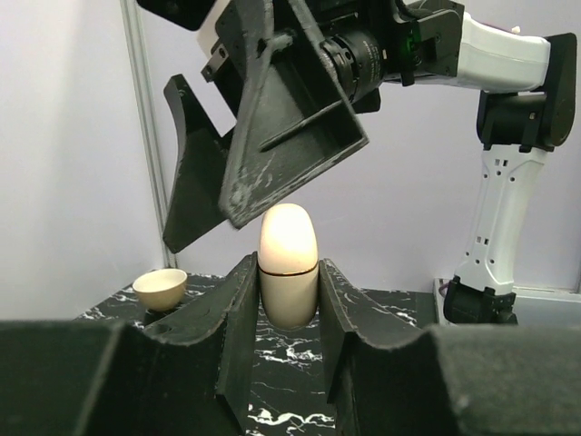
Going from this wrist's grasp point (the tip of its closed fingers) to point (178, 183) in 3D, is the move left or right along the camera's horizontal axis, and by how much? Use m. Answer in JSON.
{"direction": "left", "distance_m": 0.068}

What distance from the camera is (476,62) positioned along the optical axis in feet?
1.100

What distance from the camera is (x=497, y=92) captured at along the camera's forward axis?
0.425m

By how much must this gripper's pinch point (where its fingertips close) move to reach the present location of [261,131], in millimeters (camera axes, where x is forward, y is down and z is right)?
(8, -59, -11)

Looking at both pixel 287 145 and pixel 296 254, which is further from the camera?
pixel 287 145

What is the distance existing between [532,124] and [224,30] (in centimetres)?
38.9

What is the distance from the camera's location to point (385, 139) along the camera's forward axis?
2.579 feet

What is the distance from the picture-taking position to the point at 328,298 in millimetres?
104

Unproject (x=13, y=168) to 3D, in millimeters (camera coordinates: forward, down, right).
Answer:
(633, -96, -504)

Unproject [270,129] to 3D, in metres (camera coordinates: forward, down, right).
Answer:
(0.160, -0.042, -0.010)

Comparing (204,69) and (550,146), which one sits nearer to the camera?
(204,69)

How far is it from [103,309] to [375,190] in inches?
26.73

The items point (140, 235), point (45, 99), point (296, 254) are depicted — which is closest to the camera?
point (296, 254)

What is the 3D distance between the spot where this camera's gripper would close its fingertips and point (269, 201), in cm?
2.9

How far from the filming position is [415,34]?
261mm

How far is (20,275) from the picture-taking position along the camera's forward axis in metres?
0.655

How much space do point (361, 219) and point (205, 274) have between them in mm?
440

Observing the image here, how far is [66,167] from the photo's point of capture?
2.408 feet

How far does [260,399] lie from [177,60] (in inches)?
31.09

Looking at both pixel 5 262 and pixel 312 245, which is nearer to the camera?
pixel 312 245

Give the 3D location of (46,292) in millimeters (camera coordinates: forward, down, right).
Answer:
(704, 144, -493)

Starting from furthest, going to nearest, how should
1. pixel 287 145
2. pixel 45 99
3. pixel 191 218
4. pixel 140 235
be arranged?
pixel 140 235, pixel 45 99, pixel 191 218, pixel 287 145

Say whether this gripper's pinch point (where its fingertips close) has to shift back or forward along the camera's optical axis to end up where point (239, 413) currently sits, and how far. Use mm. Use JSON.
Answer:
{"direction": "back", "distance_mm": 64}

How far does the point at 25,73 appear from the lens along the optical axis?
2.119 feet

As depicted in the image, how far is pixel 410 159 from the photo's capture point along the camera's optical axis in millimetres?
784

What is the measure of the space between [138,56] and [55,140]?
0.319 metres

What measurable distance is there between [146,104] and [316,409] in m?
0.824
